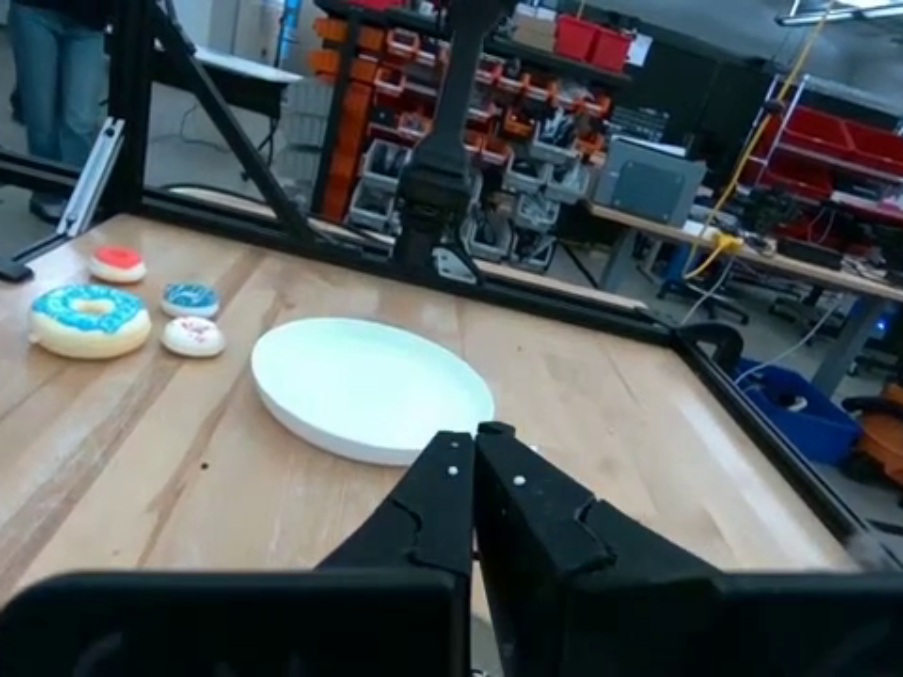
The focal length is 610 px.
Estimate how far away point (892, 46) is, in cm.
411.9
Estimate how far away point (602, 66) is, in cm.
212.9
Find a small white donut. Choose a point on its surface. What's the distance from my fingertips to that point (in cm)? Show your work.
Where the fingertips would meet: pixel (470, 444), depth ≈ 10.9 cm
Small white donut: pixel (192, 337), depth ≈ 48.9 cm
Ahead = object depth - fingertip depth = 48.9 - 10.9 = 38.0 cm
Right of the fingertips ≈ -18.7 cm
Down from the fingertips ≈ -2.2 cm
Total distance = √(ahead² + right² + down²) = √(38.0² + (-18.7)² + (-2.2)²) = 42.4 cm
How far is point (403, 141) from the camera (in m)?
2.465
